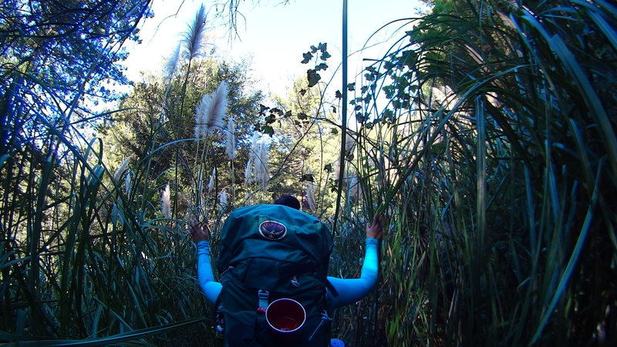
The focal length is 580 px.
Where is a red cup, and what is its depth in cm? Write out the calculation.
Position in the image: (285, 315)
Opposite edges: (265, 314), (305, 318)
Size in pixels = √((305 - 265)² + (318 - 314)²) = 40 px
Actual size ≈ 9.8 cm
Depth = focal length · actual size / size in pixels = 580 · 9.8 / 40 = 142.1 cm
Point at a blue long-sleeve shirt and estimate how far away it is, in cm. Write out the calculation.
Position in the image: (338, 284)
Opposite edges: (198, 274), (375, 278)
Size in pixels = √((375 - 198)² + (278 - 274)²) = 177 px
Actual size ≈ 50.4 cm
Depth = focal length · actual size / size in pixels = 580 · 50.4 / 177 = 165.2 cm
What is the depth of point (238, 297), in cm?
147.1
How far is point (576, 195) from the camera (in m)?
1.197
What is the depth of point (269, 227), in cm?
152.5
